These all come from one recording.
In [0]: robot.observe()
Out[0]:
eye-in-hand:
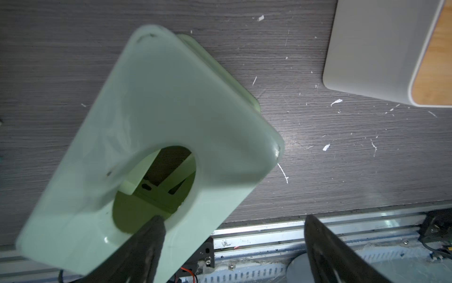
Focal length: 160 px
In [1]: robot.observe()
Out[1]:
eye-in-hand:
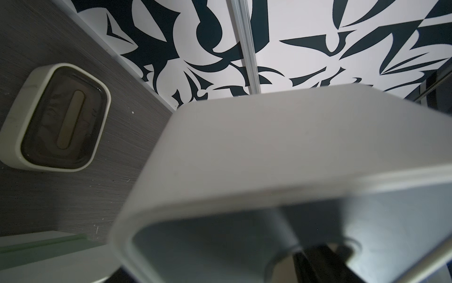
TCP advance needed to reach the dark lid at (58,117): 9 inches
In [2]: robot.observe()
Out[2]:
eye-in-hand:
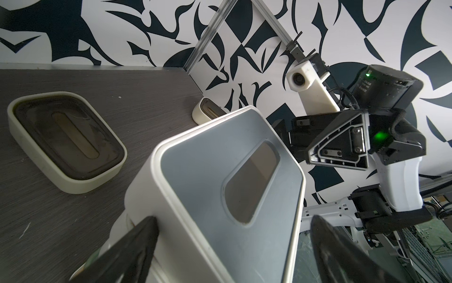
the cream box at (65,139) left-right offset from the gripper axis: 13 inches to the left
